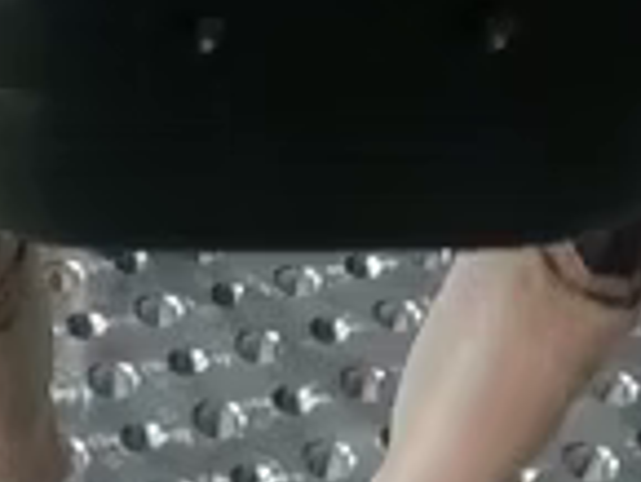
How far does the camera sit from the point at 298,280?
(A) 5.0 in
(B) 10.2 in
=> (B) 10.2 in
How far does the camera sit from the point at 240,395?
(A) 9.2 in
(B) 5.6 in
=> (A) 9.2 in
How far does the camera sit from the point at 355,378?
(A) 14.6 in
(B) 22.3 in
(C) 6.2 in
(D) 9.5 in
=> (D) 9.5 in
How far does the camera sit from the point at 347,342?
(A) 4.7 in
(B) 9.7 in
=> (B) 9.7 in
How far does the camera sit from the point at 267,369?
(A) 18.7 in
(B) 4.7 in
(C) 2.4 in
(D) 9.4 in
=> (D) 9.4 in
